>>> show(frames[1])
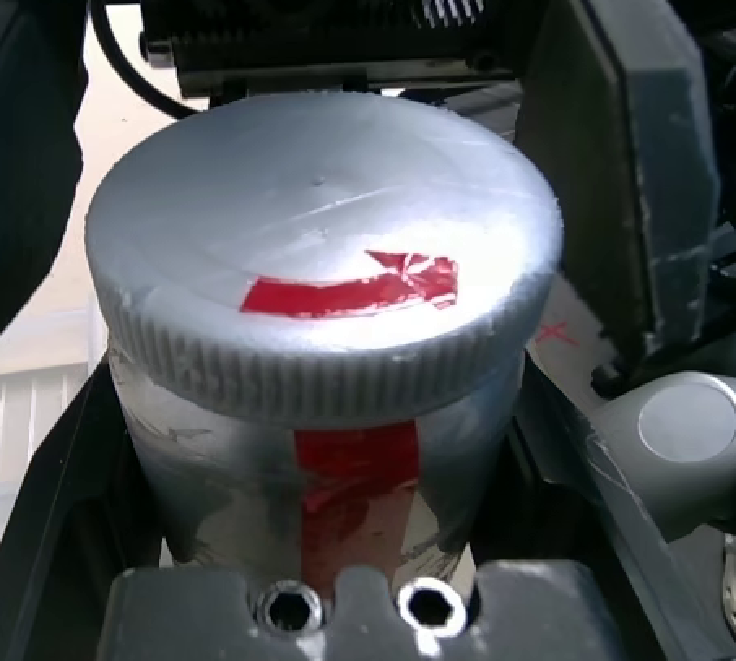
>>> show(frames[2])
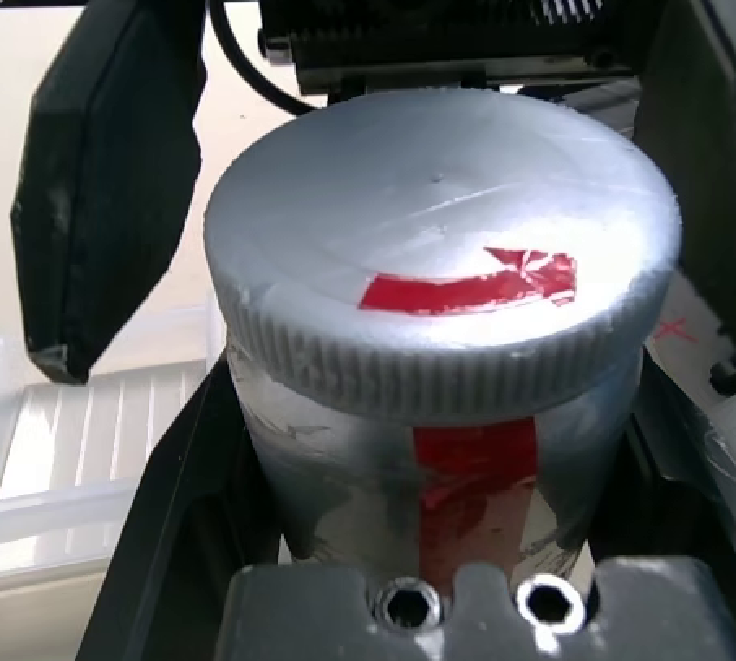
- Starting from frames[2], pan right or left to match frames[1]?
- right
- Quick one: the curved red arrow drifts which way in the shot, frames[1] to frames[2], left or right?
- right
